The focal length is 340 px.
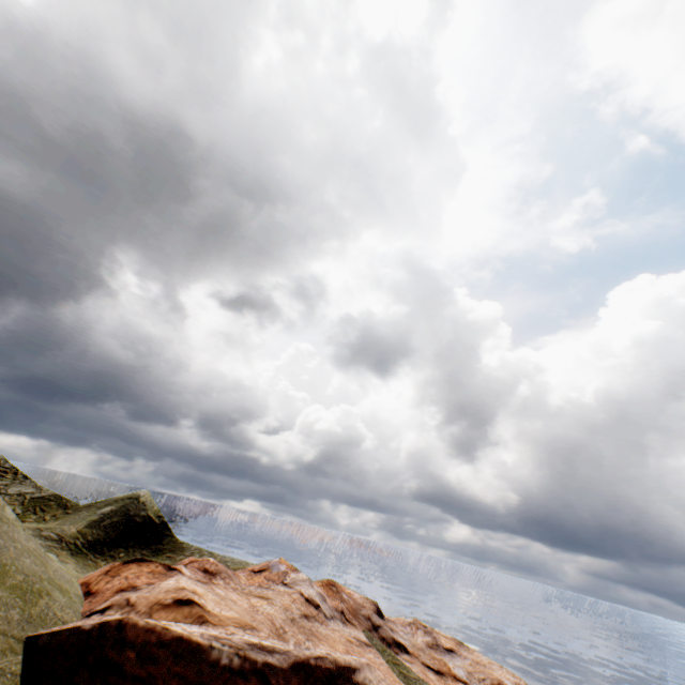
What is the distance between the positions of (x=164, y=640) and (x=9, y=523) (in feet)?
25.6

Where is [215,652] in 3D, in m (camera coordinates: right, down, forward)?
(-3.78, 9.22, 10.20)

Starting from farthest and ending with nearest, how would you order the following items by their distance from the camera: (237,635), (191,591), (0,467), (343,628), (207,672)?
1. (0,467)
2. (343,628)
3. (191,591)
4. (237,635)
5. (207,672)

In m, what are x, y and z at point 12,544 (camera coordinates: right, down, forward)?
(-11.42, 6.98, 11.84)

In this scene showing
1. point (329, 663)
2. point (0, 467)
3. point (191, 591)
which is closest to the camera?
point (329, 663)

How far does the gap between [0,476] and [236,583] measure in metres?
29.2

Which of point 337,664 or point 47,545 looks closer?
point 337,664

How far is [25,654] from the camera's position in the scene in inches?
368

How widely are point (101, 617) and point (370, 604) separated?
22200 millimetres

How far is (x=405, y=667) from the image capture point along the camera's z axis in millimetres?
22688

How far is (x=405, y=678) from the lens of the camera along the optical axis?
853 inches

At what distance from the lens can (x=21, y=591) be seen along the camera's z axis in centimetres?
1061

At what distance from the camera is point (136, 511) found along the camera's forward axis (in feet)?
93.7

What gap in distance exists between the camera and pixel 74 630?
9.90 m

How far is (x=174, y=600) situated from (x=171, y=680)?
3171mm

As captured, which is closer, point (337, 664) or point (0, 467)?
point (337, 664)

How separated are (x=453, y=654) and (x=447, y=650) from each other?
49cm

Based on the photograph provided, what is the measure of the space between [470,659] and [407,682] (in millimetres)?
11902

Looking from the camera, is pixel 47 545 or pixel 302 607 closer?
pixel 302 607

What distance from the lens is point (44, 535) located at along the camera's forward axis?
73.3 ft

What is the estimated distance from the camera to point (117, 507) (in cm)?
2786

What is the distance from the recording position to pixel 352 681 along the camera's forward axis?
33.4 ft

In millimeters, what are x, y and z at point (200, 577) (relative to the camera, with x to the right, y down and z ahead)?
(-6774, 11222, 16359)
